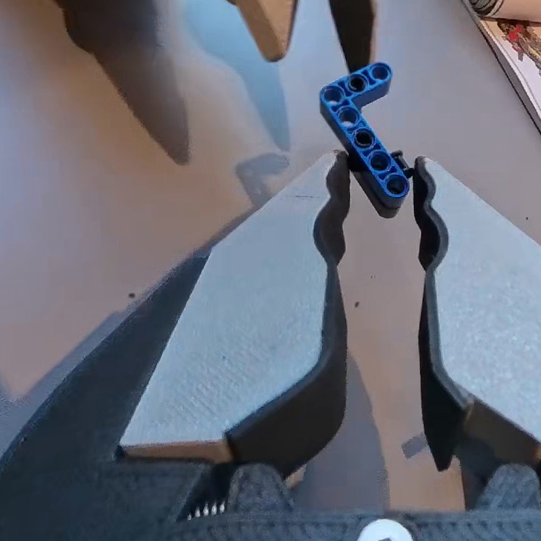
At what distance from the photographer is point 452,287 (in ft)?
0.28

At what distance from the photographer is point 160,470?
69mm

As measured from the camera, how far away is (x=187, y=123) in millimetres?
191

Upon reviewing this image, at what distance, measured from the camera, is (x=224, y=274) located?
0.315 ft

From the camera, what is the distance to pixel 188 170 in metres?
0.18

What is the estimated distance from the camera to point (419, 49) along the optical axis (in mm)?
265

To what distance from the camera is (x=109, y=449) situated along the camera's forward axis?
0.236 ft

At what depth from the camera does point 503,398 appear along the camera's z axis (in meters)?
0.07

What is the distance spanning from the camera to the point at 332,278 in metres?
0.09
